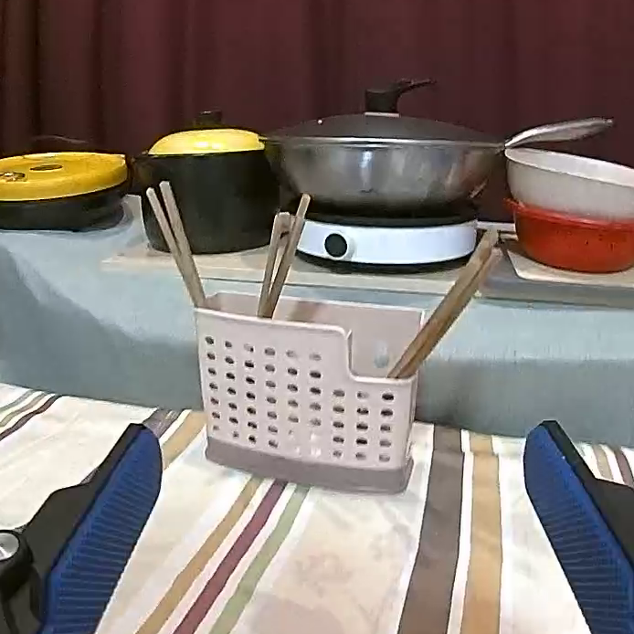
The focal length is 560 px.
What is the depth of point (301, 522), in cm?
40.8
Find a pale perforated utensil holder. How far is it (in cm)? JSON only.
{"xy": [300, 398], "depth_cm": 43.9}
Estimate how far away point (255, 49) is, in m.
1.070
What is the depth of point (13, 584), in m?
0.068
